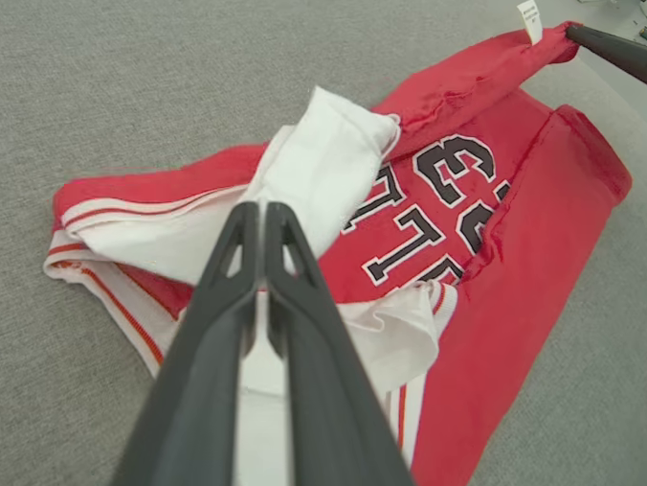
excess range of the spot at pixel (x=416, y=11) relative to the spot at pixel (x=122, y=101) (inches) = 8.7
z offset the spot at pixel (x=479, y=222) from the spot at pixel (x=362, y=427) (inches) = 10.0
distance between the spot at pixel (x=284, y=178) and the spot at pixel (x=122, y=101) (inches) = 5.5
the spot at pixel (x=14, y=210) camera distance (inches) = 7.4
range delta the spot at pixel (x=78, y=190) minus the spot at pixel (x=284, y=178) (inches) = 1.3
